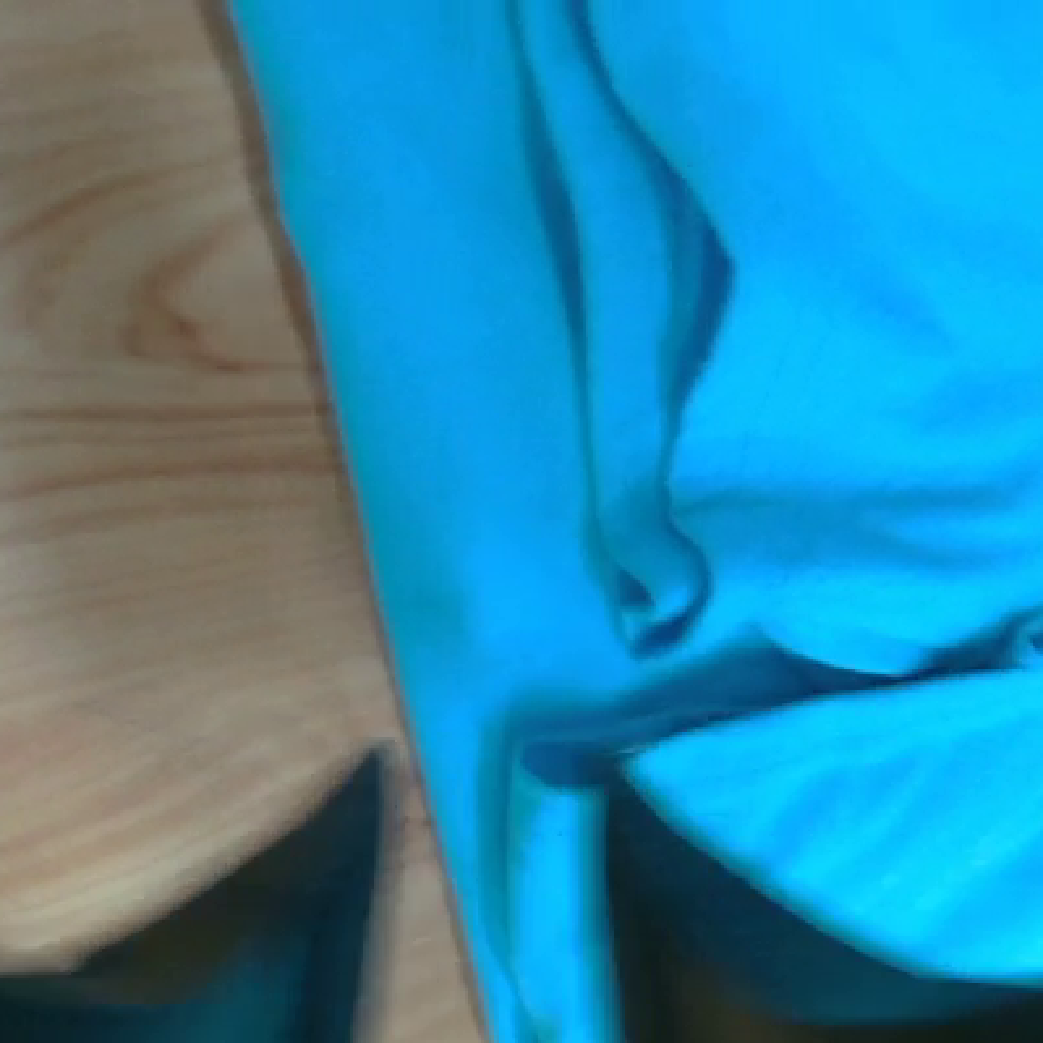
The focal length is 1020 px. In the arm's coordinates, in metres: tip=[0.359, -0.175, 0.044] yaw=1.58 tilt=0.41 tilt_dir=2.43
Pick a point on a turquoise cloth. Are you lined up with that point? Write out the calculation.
Turquoise cloth: pixel (824, 367)
Spot straight below the gripper: (442, 669)
Offset right in the image: about 0.056 m
Offset up in the image: about 0.051 m
Image right, in the arm's axes = (cos(yaw), sin(yaw)) = (cos(1.58), sin(1.58)) = (-0.009, 1.000)
Image up, in the arm's axes = (-sin(yaw), cos(yaw)) = (-1.000, -0.009)
Move = offset right * image right + offset up * image up = 0.056 * (-0.009, 1.000) + 0.051 * (-1.000, -0.009) = (-0.052, 0.056) m
New position = tip + move = (0.359, -0.175) + (-0.052, 0.056) = (0.307, -0.119) m
Length of the move = sqrt((-0.052)^2 + 0.056^2) = 0.076 m
Lined up (within 0.02 m)? 0.076 >= 0.02, so no
